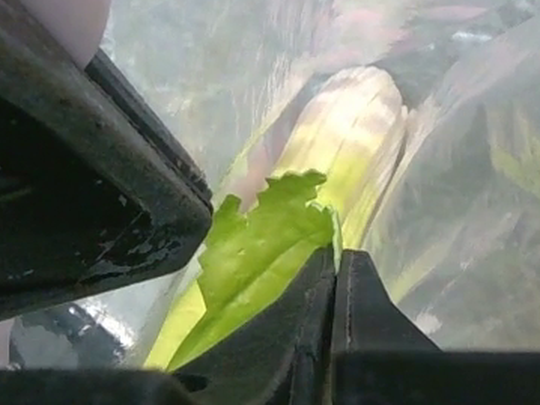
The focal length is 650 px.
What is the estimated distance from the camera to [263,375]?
3.04 inches

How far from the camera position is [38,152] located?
2.54 inches

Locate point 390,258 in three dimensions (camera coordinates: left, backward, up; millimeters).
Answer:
(-73, -390, -34)

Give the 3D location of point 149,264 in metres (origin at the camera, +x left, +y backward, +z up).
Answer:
(0.017, -0.096, -0.009)

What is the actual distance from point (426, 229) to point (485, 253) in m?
0.039

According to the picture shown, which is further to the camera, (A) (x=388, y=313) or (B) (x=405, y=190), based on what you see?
(B) (x=405, y=190)

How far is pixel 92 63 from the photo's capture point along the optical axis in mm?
70

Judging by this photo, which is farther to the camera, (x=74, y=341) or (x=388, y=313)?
(x=74, y=341)

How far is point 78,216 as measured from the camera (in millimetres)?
77

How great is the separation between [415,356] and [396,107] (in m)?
0.366

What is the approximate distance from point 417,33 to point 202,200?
34.0cm

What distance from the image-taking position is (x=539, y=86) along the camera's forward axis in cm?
39.2

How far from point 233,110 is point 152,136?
12.78 inches

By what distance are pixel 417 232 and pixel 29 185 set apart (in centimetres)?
34.3

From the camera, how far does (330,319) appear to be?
10.4 cm

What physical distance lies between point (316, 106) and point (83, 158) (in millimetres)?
333

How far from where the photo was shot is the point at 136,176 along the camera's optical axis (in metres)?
0.077

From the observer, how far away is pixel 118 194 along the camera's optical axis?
0.255 ft

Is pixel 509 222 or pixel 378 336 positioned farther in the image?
pixel 509 222

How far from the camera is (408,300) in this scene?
387 mm

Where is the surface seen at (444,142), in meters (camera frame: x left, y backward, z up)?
(-0.109, -0.395, 0.037)
